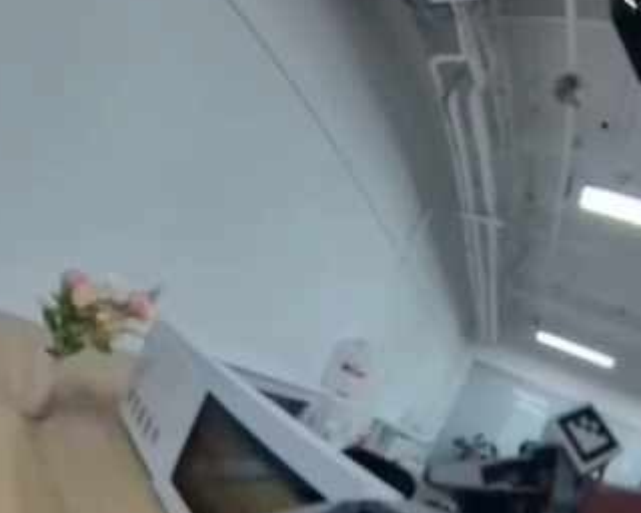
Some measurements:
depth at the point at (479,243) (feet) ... 9.0
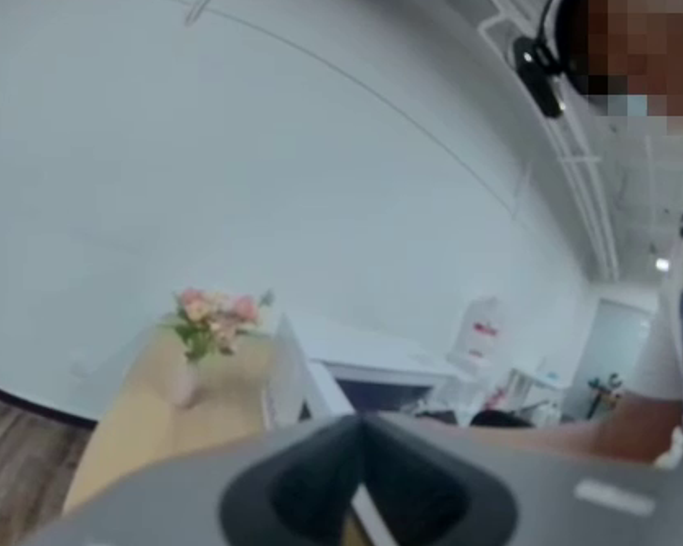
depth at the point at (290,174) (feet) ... 3.5
